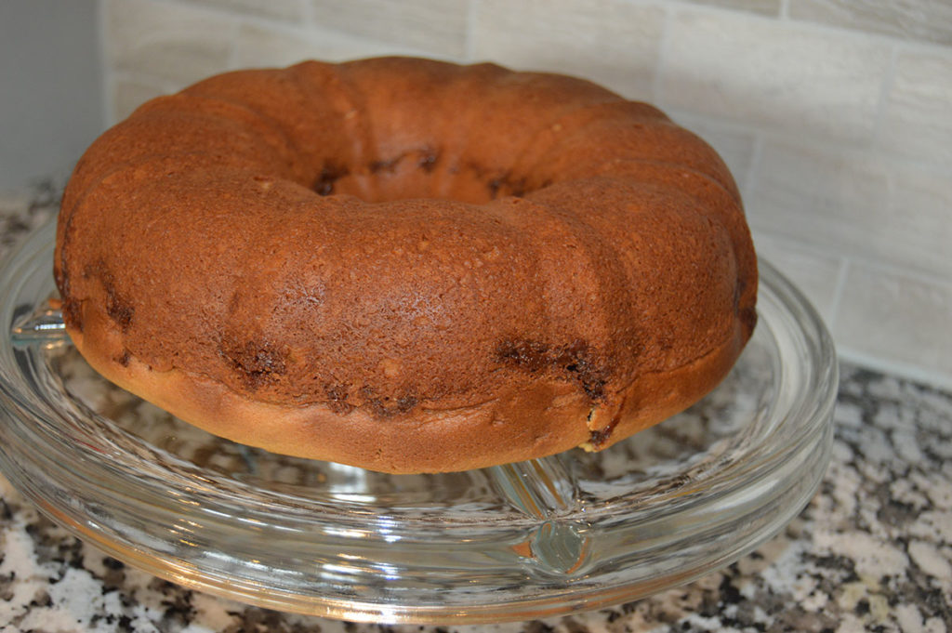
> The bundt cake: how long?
26.7 cm
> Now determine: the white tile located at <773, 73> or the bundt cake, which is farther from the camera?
The white tile
